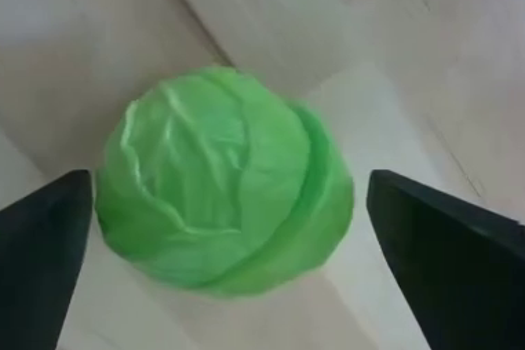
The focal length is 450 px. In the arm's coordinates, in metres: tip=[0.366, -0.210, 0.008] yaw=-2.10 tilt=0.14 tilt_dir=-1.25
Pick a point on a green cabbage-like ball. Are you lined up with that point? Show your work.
Green cabbage-like ball: at (223, 182)
Going straight down, the gripper lands at: (244, 192)
Offset right in the image ~ -0.007 m
Offset up in the image ~ 0.011 m
Image right, in the arm's axes = (cos(yaw), sin(yaw)) = (cos(-2.10), sin(-2.10)) = (-0.505, -0.863)
Image up, in the arm's axes = (-sin(yaw), cos(yaw)) = (0.863, -0.505)
Move = offset right * image right + offset up * image up = -0.007 * (-0.505, -0.863) + 0.011 * (0.863, -0.505) = (0.013, 0.000) m
Goal = tip + move = (0.366, -0.210) + (0.013, 0.000) = (0.379, -0.210) m
Length of the move = sqrt(0.013**2 + 0.000**2) = 0.013 m
Lined up (within 0.02 m)? 0.013 < 0.02, so yes
